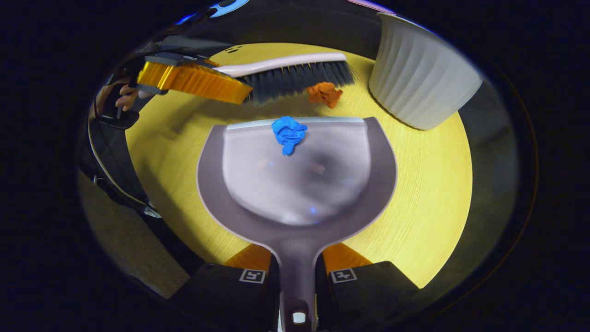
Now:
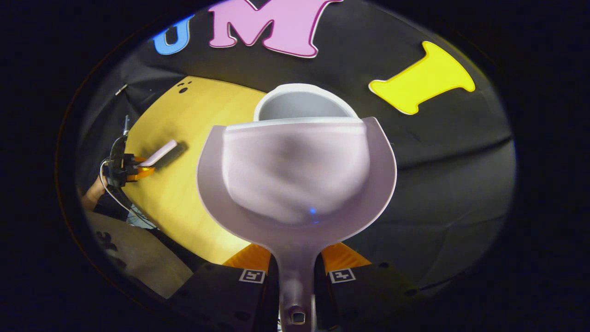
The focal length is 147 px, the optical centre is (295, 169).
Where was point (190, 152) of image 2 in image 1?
hidden
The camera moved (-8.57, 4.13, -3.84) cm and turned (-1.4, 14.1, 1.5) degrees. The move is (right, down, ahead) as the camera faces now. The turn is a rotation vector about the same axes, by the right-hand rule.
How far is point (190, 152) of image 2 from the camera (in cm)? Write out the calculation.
Same point in image 1: hidden, so can't triangulate
Estimated depth ≈ 41.5 cm
